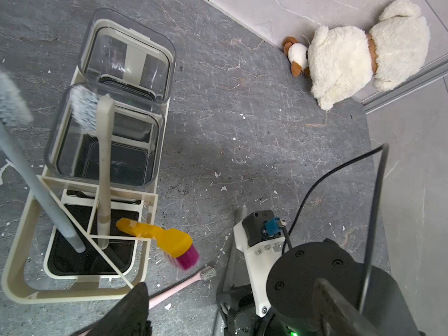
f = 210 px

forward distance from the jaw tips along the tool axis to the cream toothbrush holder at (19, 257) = 34 millimeters
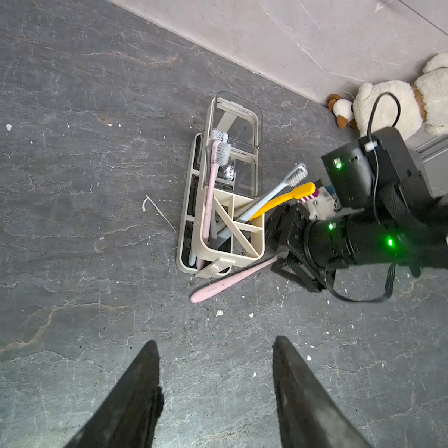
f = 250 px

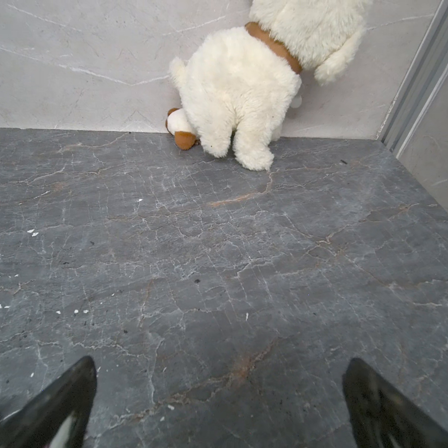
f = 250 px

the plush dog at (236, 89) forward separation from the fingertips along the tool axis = 259 millimeters
